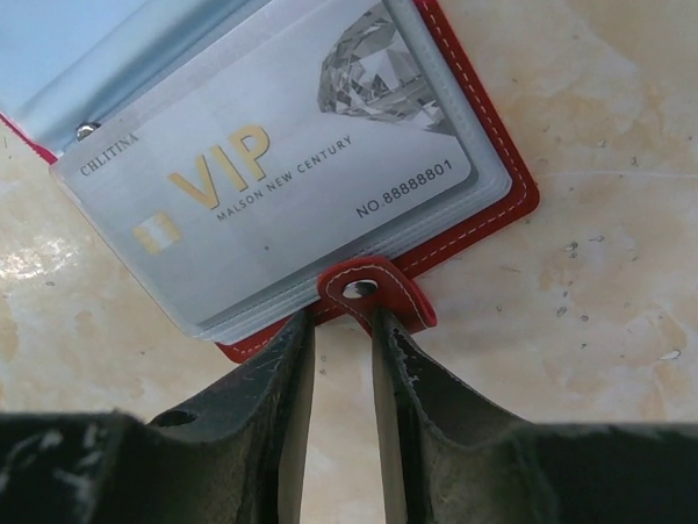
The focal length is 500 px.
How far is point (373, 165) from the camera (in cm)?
11.4
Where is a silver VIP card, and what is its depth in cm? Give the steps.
Position in the image: (300, 157)
Opposite edges: (113, 248), (443, 64)
Span in pixels = √((443 - 113)² + (248 - 64)²) = 378 px
Physical span ≈ 9.2 cm
Depth = focal length × physical span / span in pixels = 500 × 9.2 / 378 = 12.2 cm
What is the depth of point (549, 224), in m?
0.135
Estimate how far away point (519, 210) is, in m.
0.131
